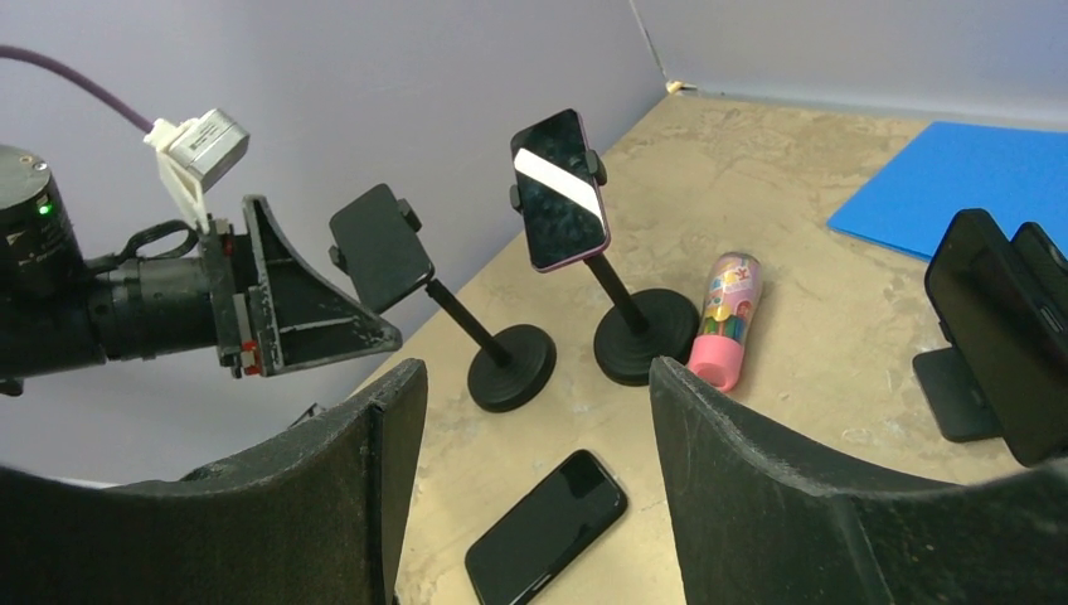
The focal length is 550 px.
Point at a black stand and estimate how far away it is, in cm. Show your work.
Position in the image: (375, 226)
Edges: (340, 210), (536, 394)
Apparent size = √((536 − 340)² + (394 − 210)²) = 269 px
Actual size ≈ 27.1 cm
Distance = focal length × actual size ÷ apparent size = 550 × 27.1 ÷ 269 = 55.4 cm
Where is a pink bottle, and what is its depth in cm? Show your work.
Position in the image: (732, 299)
Edges: (701, 314), (748, 326)
Apparent size = √((748 − 701)² + (326 − 314)²) = 49 px
Actual size ≈ 4.0 cm
Distance = focal length × actual size ÷ apparent size = 550 × 4.0 ÷ 49 = 44.9 cm
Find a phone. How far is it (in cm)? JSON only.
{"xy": [572, 504], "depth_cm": 46.6}
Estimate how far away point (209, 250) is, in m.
0.305
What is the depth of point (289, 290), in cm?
30.8
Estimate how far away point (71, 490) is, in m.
0.041
